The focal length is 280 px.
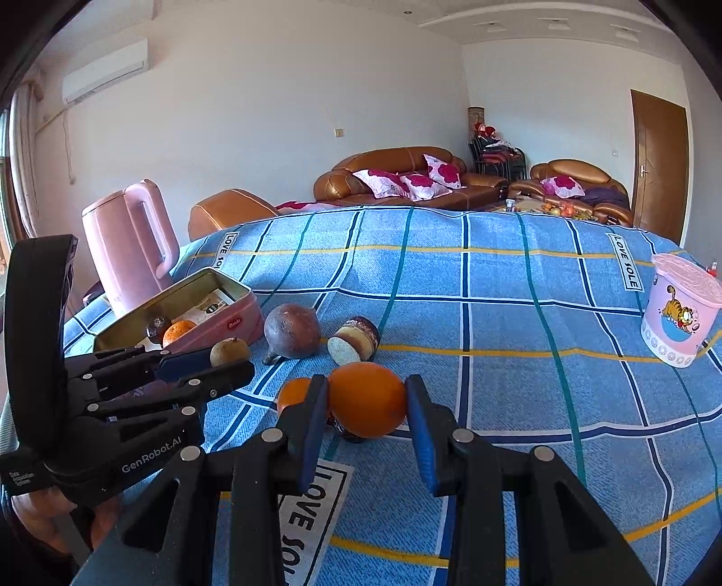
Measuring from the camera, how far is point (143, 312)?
0.273 m

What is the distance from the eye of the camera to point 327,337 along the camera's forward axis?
0.823 ft

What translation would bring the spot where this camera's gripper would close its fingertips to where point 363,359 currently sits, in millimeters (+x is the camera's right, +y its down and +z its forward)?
(-2, 1, 77)

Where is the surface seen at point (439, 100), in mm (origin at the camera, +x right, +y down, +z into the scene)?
(1010, -2833, 2848)

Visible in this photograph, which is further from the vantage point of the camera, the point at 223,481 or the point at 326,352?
the point at 326,352

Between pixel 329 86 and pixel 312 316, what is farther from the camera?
pixel 329 86

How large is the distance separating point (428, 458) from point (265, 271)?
365 mm

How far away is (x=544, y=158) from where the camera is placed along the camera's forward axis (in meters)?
2.784

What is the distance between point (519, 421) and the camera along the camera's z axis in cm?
14.8

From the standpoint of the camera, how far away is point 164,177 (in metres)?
1.567

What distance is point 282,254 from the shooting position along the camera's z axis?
0.393 m

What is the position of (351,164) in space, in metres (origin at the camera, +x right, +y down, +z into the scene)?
(-0.122, -1.363, 2.337)

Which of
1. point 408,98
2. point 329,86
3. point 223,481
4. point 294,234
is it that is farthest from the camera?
point 408,98

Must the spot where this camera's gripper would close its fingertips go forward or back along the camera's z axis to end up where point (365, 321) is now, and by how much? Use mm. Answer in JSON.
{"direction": "forward", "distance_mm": 89}

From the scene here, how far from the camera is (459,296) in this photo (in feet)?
0.908

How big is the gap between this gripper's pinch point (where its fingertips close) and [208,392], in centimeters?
8.7

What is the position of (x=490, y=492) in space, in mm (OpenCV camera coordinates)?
(30, 43, 50)

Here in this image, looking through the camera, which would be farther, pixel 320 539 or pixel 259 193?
pixel 259 193

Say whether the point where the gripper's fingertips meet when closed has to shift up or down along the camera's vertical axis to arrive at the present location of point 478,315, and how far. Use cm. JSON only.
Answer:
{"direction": "up", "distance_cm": 3.2}

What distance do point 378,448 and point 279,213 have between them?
1.155 metres

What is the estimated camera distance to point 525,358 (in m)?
0.191

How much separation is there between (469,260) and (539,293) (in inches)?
3.64

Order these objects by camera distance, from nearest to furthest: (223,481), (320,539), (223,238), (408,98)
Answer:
(223,481), (320,539), (223,238), (408,98)

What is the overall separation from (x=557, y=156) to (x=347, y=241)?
398.8 centimetres

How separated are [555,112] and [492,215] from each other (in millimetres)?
3989

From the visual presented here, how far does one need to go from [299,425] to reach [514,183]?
3.490 m

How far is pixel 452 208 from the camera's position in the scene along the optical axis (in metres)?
2.264
